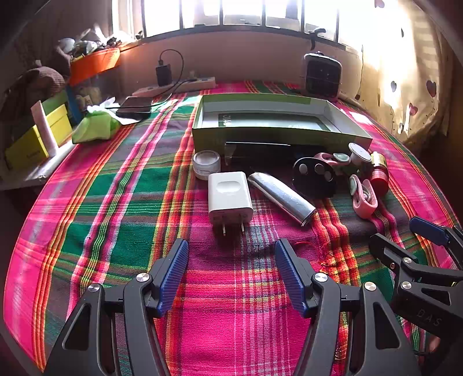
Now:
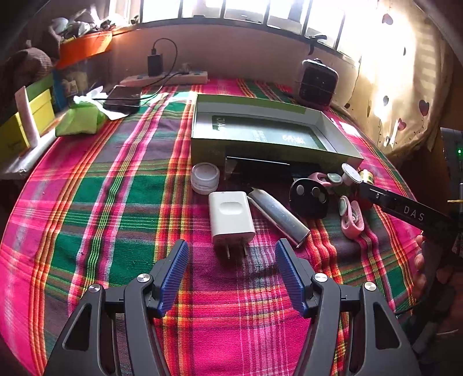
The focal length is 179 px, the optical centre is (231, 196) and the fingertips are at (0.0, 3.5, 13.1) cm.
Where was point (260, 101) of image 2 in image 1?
[264, 96]
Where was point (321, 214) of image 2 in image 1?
[329, 193]
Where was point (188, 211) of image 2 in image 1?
[189, 196]
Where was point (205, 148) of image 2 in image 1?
[207, 138]
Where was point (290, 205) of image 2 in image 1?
[293, 184]
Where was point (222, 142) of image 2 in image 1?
[222, 130]
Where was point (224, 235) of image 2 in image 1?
[220, 212]
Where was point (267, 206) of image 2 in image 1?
[270, 187]
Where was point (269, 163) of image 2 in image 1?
[269, 145]
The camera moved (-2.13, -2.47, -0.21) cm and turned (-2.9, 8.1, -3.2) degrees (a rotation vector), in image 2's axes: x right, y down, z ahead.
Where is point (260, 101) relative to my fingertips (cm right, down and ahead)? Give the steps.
Match in image 1: (264, 96)
Lens distortion: too large to triangulate
Depth ≈ 27.7 cm
Right of the camera ≈ 5.1 cm
Down from the camera ≈ -16.6 cm
Offset = (right, down, depth) - fingertips = (5.1, -16.6, 27.7) - (0.0, 3.5, 13.1) = (5.1, -20.1, 14.6) cm
Is that point where the fingertips would close? no
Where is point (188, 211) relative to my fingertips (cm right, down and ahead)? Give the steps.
Match in image 1: (189, 196)
Lens distortion: small
Without the rotation = (189, 196) rotated by (2.9, -8.1, 3.2) degrees = (161, 184)
Shift in x = 161 - 188 = -27 px
Pixels from centre = 161 - 231 = -70 px
Depth = (focal length · move right - pixels from centre · move ahead) / shift = (179 · (-2.13) - (-70) · (-0.21)) / (-27) = (-381.27 - 14.7) / (-27) = -395.97 / (-27) = 14.7 cm
Right of the camera = (x - centre x) · depth / focal length = (188 - 231) · 14.7 / 179 = -3.5 cm
Down from the camera = (y - centre y) · depth / focal length = (211 - 196) · 14.7 / 179 = 1.2 cm
Offset = (right, down, depth) - fingertips = (-3.5, 1.2, 14.7) - (0.0, 3.5, 13.1) = (-3.5, -2.3, 1.6) cm
Is that point where the fingertips would close? no
